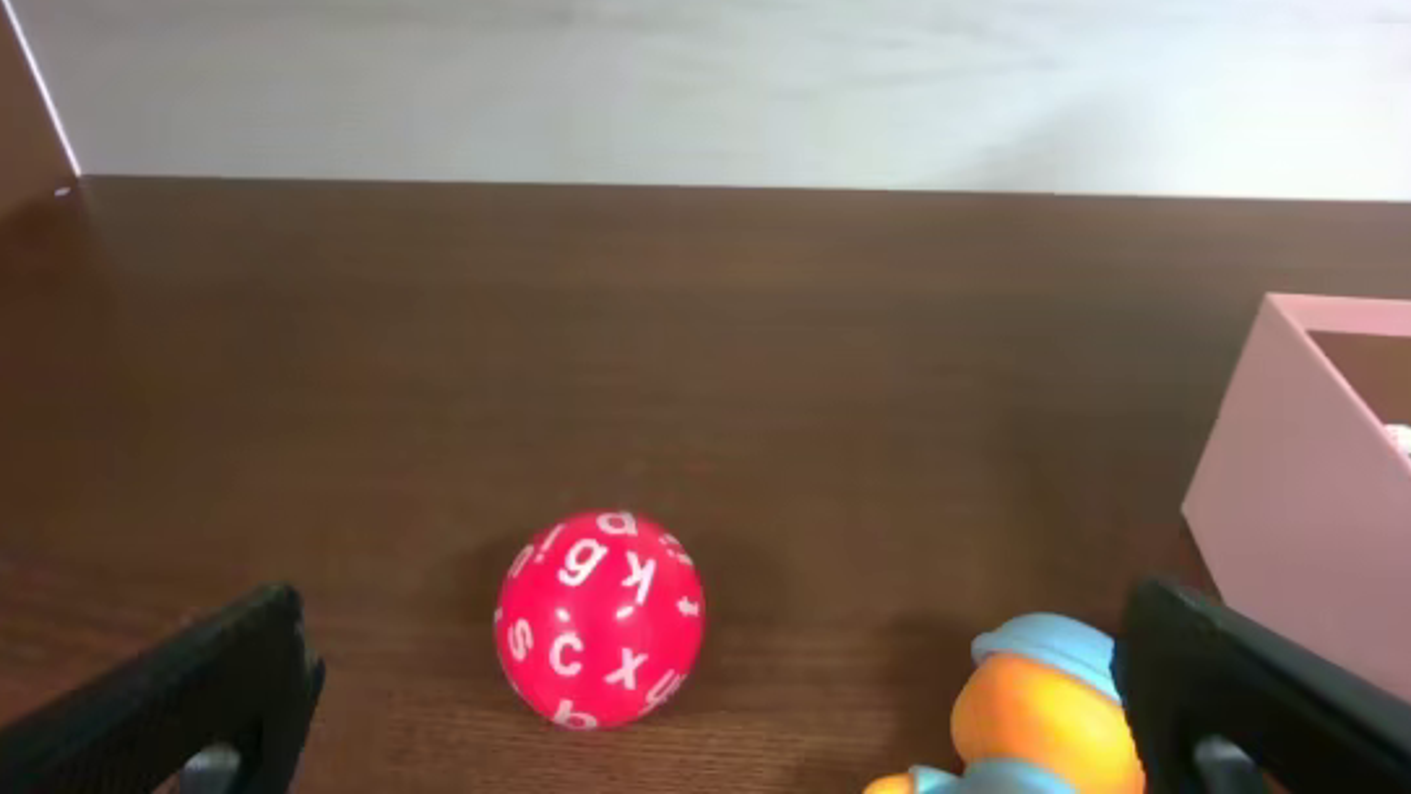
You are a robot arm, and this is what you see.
Compute the depth of the ball in camera coordinates. I need it in centimeters. Answer: I'd say 23.9 cm.
How wide is the ball from the gripper's point of view (centimeters)? Answer: Somewhere near 6.1 cm.
What's the distance from my viewpoint to the blue cap located at column 1042, row 636 (centimeters)? Answer: It's about 23.6 cm away.
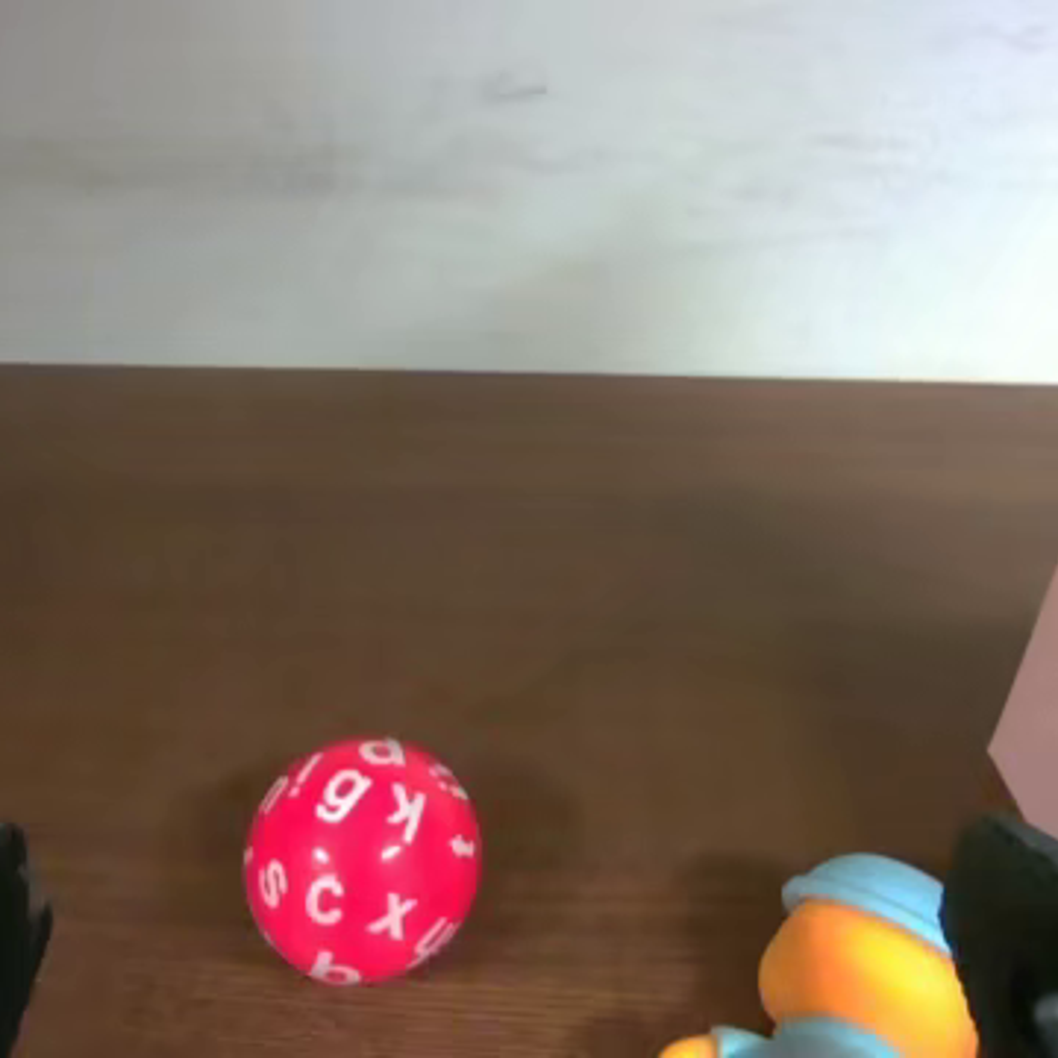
Compute the depth of the ball in camera coordinates. I need it in centimeters. Answer: I'd say 23.0 cm.
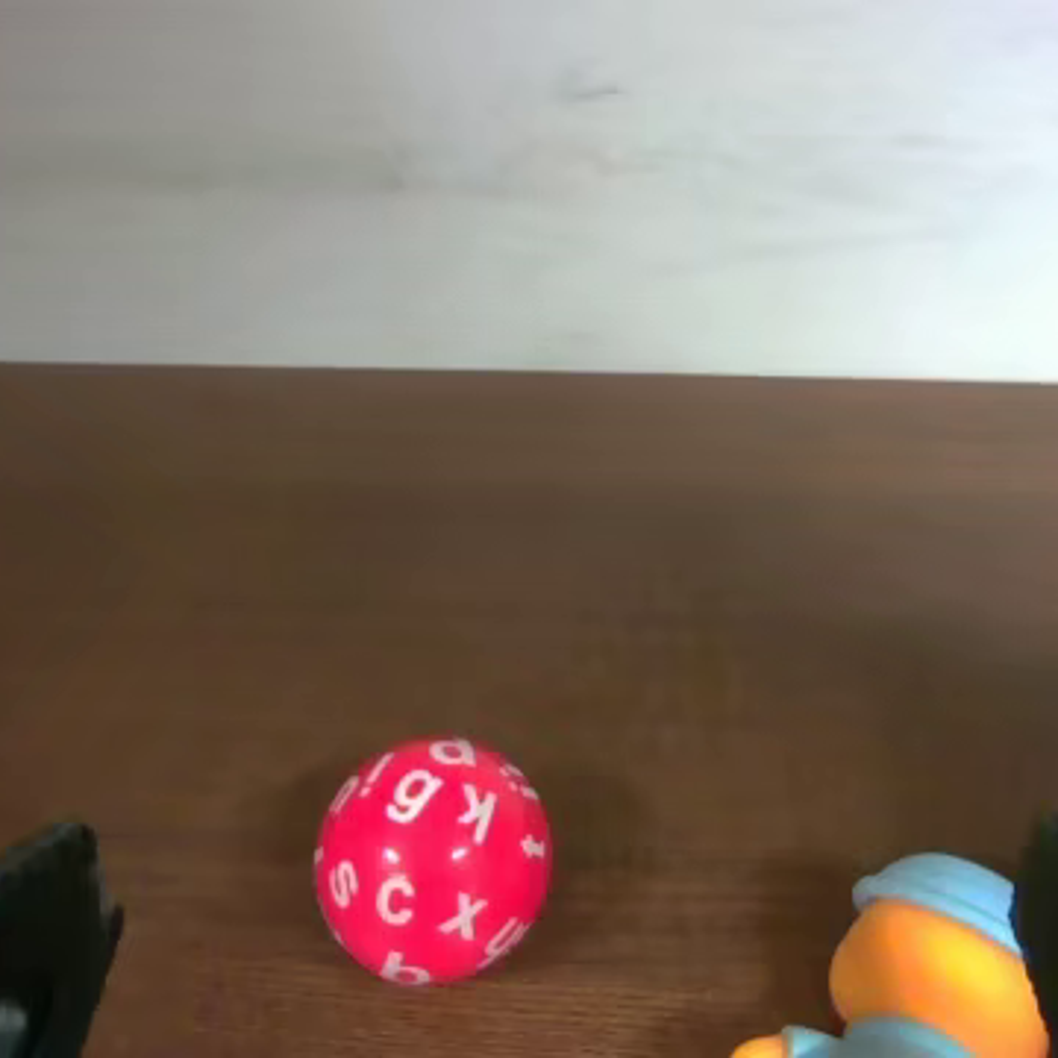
Compute the depth of the ball in camera coordinates. I need it in centimeters. Answer: I'd say 23.9 cm.
